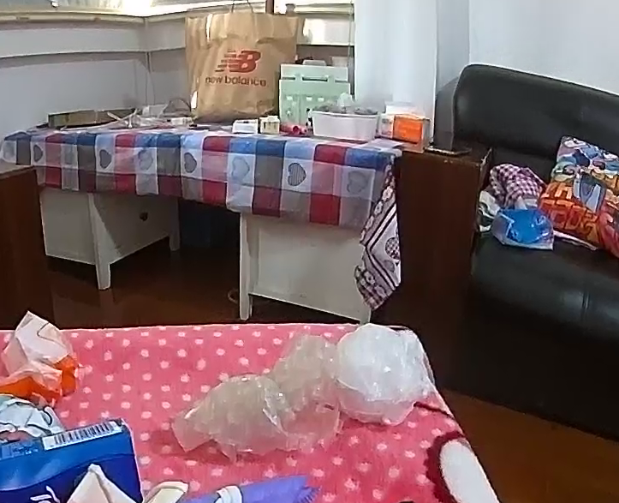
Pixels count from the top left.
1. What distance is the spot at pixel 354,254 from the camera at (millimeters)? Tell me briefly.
Relative to the camera, the spot at pixel 354,254 sits at a depth of 1326 mm.
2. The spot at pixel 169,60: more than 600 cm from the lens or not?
no
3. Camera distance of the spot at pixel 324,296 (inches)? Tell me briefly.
The spot at pixel 324,296 lies at roughly 55.9 in from the camera.
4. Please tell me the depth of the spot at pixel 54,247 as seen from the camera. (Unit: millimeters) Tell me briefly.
Measured from the camera, the spot at pixel 54,247 is 1713 mm away.
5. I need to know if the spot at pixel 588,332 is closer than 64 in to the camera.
yes
